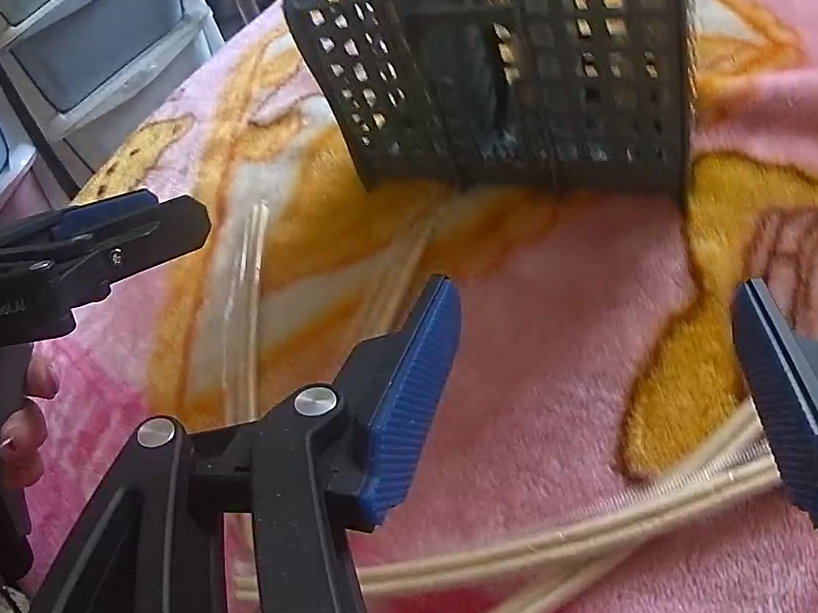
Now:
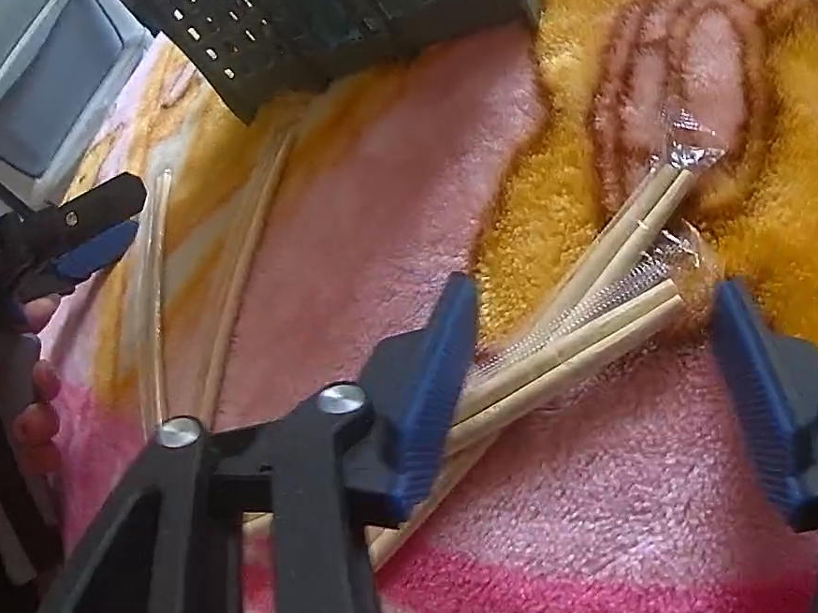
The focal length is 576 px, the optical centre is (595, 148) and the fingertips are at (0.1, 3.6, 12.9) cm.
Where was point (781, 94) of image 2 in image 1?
out of view
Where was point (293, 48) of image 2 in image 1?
[451, 149]
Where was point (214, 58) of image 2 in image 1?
[357, 124]
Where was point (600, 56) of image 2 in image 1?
[743, 253]
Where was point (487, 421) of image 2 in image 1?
[640, 531]
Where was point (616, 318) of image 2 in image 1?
[755, 469]
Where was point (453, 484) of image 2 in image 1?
[604, 571]
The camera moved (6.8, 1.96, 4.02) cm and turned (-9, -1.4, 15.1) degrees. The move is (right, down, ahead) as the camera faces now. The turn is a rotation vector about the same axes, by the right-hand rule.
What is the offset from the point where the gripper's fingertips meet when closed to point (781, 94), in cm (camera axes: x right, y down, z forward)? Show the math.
In image 1: out of view, so can't triangulate
Depth by eye ≈ 15.0 cm
Right of the camera ≈ 5.0 cm
Down from the camera ≈ -1.5 cm
From the fingertips = (right, down, depth) - fingertips = (5.0, -1.5, 15.0) - (0.1, 3.6, 12.9) = (4.9, -5.1, 2.1) cm
Between the fingers? no
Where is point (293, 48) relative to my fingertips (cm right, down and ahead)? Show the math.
In image 1: (451, 149)
Lens distortion: too large to triangulate
Depth by eye ≈ 22.3 cm
Right of the camera ≈ -13.2 cm
Down from the camera ≈ -4.4 cm
From the fingertips = (right, down, depth) - fingertips = (-13.2, -4.4, 22.3) - (0.1, 3.6, 12.9) = (-13.3, -8.0, 9.4) cm
Between the fingers? no
